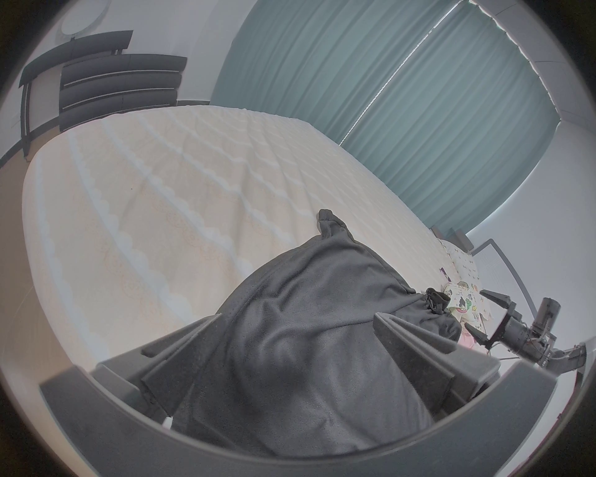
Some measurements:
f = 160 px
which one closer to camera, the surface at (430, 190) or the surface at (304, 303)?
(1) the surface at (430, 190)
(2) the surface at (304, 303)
(2) the surface at (304, 303)
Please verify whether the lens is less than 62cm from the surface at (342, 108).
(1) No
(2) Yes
(1) No
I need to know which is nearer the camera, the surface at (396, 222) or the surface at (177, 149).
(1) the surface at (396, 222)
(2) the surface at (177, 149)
(2) the surface at (177, 149)
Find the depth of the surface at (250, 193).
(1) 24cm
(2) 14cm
(1) 24cm
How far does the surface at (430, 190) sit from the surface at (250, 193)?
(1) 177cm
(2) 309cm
(1) 177cm
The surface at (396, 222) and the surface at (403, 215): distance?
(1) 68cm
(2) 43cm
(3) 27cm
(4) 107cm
(3) 27cm
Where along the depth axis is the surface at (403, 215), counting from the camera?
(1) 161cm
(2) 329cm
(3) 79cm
(3) 79cm
